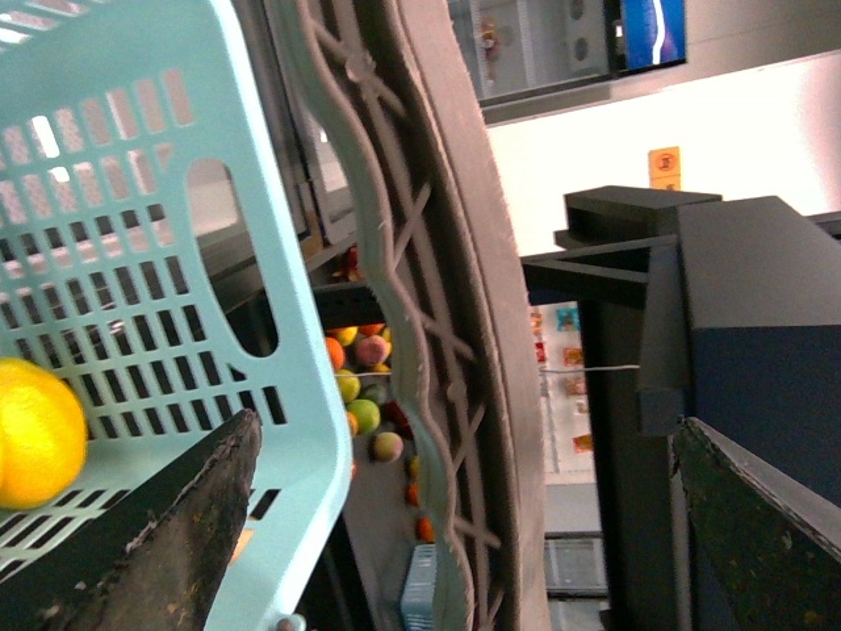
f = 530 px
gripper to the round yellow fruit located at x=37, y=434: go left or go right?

Left for the round yellow fruit located at x=37, y=434.

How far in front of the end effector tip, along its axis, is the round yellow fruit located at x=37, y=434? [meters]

I'd say 0.123 m.

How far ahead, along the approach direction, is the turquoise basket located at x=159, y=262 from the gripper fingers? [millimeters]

Roughly 184 mm.

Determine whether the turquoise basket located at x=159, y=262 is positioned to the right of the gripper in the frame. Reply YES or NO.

NO

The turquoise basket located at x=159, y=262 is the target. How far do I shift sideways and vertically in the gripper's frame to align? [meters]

It's 0.150 m to the left and 0.045 m down.

